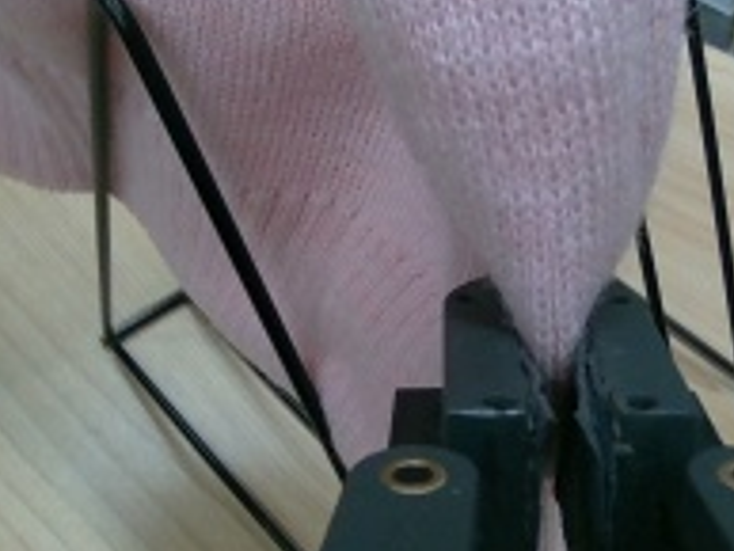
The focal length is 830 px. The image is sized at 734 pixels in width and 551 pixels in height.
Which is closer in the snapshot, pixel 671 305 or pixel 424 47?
pixel 424 47

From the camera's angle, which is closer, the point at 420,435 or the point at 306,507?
the point at 420,435

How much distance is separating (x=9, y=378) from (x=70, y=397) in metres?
0.024

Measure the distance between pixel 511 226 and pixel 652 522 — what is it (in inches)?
1.28

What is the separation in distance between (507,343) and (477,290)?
0.040ft

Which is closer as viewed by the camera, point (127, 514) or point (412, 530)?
point (412, 530)

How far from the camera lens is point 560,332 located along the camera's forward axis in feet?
0.295

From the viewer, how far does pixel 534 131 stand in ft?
0.263

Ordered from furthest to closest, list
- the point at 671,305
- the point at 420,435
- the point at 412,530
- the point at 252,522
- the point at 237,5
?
the point at 671,305 > the point at 252,522 > the point at 237,5 > the point at 420,435 > the point at 412,530

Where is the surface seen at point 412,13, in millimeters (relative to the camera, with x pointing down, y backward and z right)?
(-25, -78, 5)

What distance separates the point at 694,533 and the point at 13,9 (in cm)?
12.9

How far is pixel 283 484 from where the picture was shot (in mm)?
266

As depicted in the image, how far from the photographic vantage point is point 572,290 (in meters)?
0.088

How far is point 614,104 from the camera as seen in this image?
0.079 m

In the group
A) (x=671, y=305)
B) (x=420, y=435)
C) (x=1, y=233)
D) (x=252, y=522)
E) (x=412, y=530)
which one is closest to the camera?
(x=412, y=530)

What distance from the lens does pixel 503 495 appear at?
7.5cm

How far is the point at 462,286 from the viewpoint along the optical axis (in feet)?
0.327

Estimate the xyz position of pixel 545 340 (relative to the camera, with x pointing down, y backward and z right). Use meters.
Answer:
(0.007, -0.091, 0.020)

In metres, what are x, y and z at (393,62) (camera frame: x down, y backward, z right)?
(-0.021, -0.081, 0.003)

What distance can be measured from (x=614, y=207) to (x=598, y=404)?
0.021 metres

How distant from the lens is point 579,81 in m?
0.077

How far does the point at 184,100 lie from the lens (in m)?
0.124

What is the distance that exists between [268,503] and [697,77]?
0.177 m
